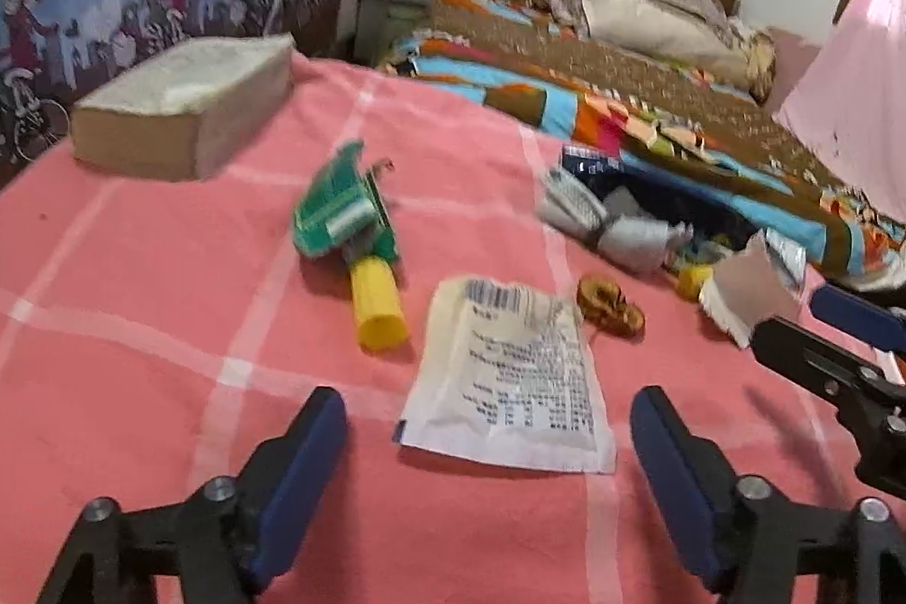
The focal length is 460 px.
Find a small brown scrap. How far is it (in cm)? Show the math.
Location: (611, 307)
Opposite edges: (579, 280), (638, 339)
Size in the image = √((638 - 579)² + (339 - 280)²) = 83 px
Physical size ≈ 3.3 cm
Depth = focal length · physical size / size in the image = 460 · 3.3 / 83 = 18.3 cm
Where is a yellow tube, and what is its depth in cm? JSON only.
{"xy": [378, 306], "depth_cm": 13.6}
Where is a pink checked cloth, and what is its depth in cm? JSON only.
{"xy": [119, 371], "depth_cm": 10.4}
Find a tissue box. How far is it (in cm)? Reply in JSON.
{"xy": [186, 110], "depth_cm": 16.4}
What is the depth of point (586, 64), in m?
1.18
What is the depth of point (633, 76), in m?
1.24
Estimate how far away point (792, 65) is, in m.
1.55
